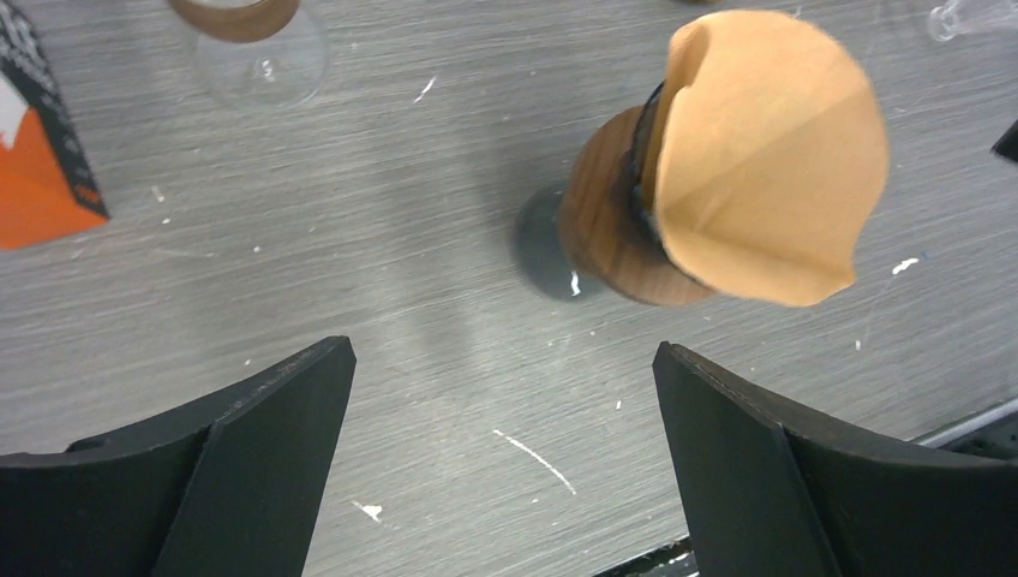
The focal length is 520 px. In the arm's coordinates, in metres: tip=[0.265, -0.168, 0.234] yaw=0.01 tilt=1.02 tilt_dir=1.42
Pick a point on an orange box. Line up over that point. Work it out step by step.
Orange box: at (51, 201)
Spot straight below the gripper: (424, 354)
Offset right in the image ≈ -0.195 m
Offset up in the image ≈ 0.077 m
Image right, in the arm's axes = (cos(yaw), sin(yaw)) = (cos(0.01), sin(0.01)) = (1.000, 0.010)
Image up, in the arm's axes = (-sin(yaw), cos(yaw)) = (-0.010, 1.000)
Move = offset right × image right + offset up × image up = -0.195 × (1.000, 0.010) + 0.077 × (-0.010, 1.000) = (-0.196, 0.075) m
Target = tip + move = (0.265, -0.168) + (-0.196, 0.075) = (0.069, -0.093) m
Distance to move = √((-0.196)² + 0.075²) = 0.210 m
Already lined up (within 0.02 m)? 0.210 ≥ 0.02, so no
